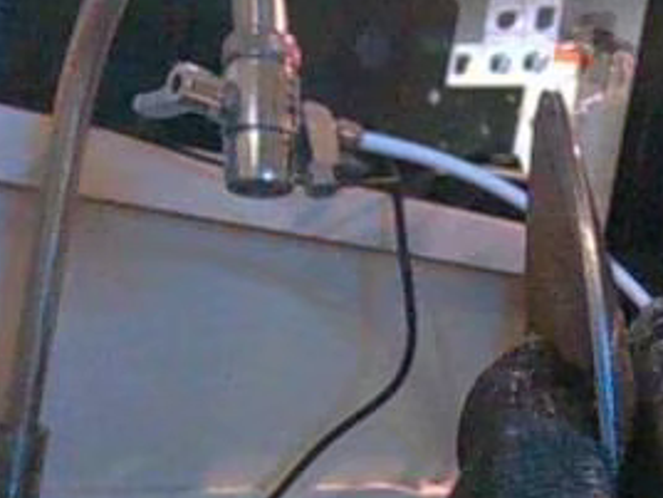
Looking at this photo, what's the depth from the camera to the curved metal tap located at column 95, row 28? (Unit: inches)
17.9 in
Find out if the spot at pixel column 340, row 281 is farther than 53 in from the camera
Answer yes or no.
No
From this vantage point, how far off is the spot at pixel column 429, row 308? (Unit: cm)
65.8 cm
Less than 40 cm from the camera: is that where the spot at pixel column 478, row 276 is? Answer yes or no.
No
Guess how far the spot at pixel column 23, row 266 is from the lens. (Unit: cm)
52.2 cm
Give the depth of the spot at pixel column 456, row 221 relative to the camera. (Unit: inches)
25.6 in
